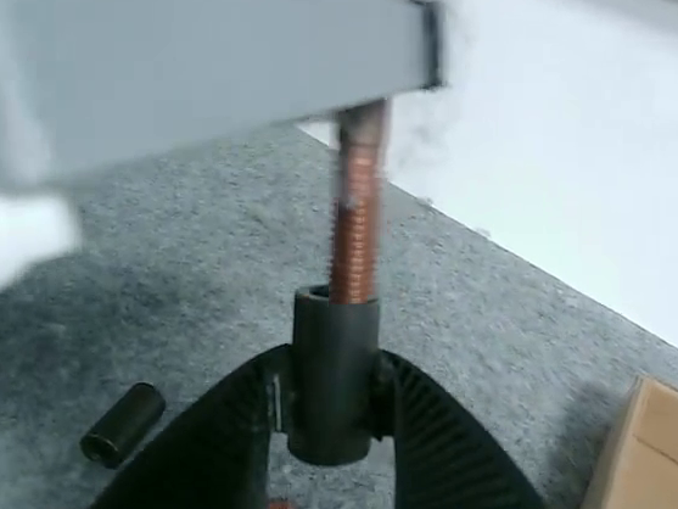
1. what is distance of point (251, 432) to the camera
It's 97mm away.
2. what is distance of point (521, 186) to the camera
It's 470mm away.
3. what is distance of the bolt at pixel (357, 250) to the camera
It's 120mm away.
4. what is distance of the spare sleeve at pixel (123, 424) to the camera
It's 233mm away.
